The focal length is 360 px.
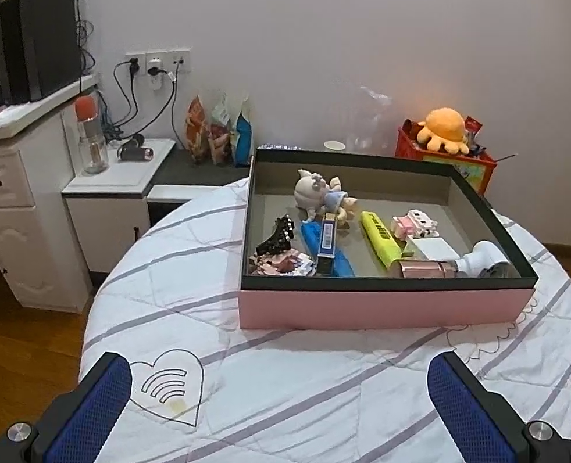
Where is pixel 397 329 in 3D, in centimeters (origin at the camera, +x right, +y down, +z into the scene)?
(10.1, 8.7, 30.3)

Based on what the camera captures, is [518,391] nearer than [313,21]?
Yes

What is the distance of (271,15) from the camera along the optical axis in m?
1.06

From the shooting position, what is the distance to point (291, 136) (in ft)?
4.30

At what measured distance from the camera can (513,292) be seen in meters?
0.29

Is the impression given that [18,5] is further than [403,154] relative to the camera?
No

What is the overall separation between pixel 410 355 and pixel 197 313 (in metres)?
0.19

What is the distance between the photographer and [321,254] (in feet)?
1.04

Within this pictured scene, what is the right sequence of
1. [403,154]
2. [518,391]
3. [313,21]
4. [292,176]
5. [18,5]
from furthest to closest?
[403,154] → [313,21] → [18,5] → [292,176] → [518,391]

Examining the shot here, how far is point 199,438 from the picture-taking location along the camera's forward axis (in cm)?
20.9

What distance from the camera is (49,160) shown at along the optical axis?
912 mm

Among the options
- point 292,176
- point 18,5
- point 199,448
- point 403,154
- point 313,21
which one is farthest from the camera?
point 403,154

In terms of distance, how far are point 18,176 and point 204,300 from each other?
0.85 meters

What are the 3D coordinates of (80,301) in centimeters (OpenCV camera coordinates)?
(-75.0, 24.9, 114.1)

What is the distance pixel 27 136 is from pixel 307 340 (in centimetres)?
95.6

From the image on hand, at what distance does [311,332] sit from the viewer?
0.970 ft

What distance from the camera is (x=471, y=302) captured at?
0.943ft

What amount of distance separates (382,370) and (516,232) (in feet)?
1.10

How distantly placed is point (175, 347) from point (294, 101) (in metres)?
1.12

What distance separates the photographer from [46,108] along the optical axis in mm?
858

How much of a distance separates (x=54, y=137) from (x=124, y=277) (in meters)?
0.89

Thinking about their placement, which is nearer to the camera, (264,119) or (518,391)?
(518,391)

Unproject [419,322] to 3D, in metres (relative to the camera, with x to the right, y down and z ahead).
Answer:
(0.121, 0.081, 0.300)
